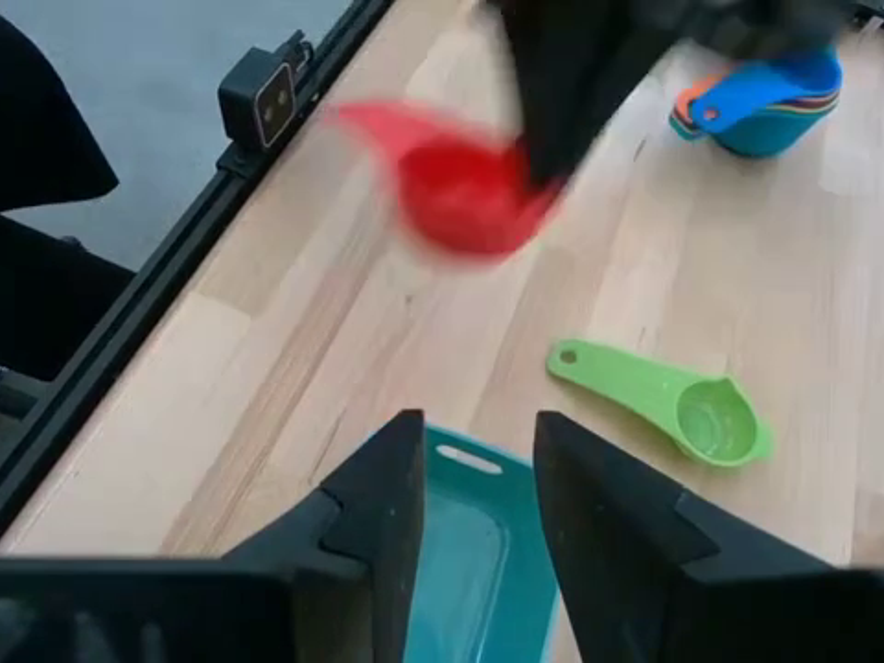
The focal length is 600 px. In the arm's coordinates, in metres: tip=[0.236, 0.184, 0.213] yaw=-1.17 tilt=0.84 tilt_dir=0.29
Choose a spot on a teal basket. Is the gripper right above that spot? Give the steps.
Teal basket: pixel (487, 586)
Going straight down, the gripper lands at: (392, 561)
Gap right in the picture ≈ 0.049 m
Gap up in the picture ≈ -0.012 m
Picture right, in the arm's axes = (cos(yaw), sin(yaw)) = (cos(-1.17), sin(-1.17)) = (0.390, -0.921)
Picture up, in the arm's axes = (-sin(yaw), cos(yaw)) = (0.921, 0.390)
Move = gap right × picture right + gap up × picture up = 0.049 × (0.390, -0.921) + (-0.012) × (0.921, 0.390) = (0.008, -0.050) m
Target = tip + move = (0.236, 0.184) + (0.008, -0.050) = (0.244, 0.134) m
Length of the move = √(0.008² + (-0.050)²) = 0.051 m
Lined up (within 0.02 m)? 0.051 ≥ 0.02, so no
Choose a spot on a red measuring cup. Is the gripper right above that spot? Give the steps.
Red measuring cup: pixel (474, 209)
Going straight down, the gripper lands at: (392, 561)
Gap right in the picture ≈ 0.016 m
Gap up in the picture ≈ 0.105 m
Picture right, in the arm's axes = (cos(yaw), sin(yaw)) = (cos(-1.17), sin(-1.17)) = (0.390, -0.921)
Picture up, in the arm's axes = (-sin(yaw), cos(yaw)) = (0.921, 0.390)
Move = gap right × picture right + gap up × picture up = 0.016 × (0.390, -0.921) + 0.105 × (0.921, 0.390) = (0.103, 0.026) m
Target = tip + move = (0.236, 0.184) + (0.103, 0.026) = (0.339, 0.210) m
Length of the move = √(0.103² + 0.026²) = 0.106 m
Lined up (within 0.02 m)? 0.106 ≥ 0.02, so no
